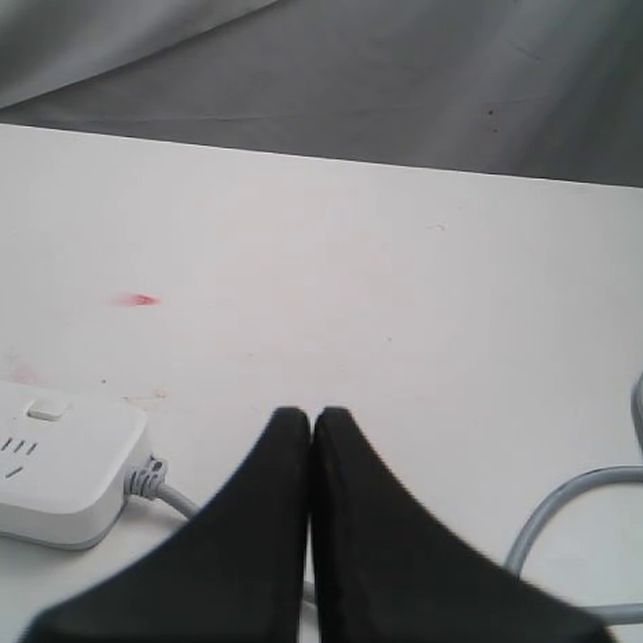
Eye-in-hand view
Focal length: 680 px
fingertips to the power strip along approach axis: 165 millimeters
the power strip horizontal side vs hand: left
fingertips to the red stain near x=131, y=298: 373 millimeters
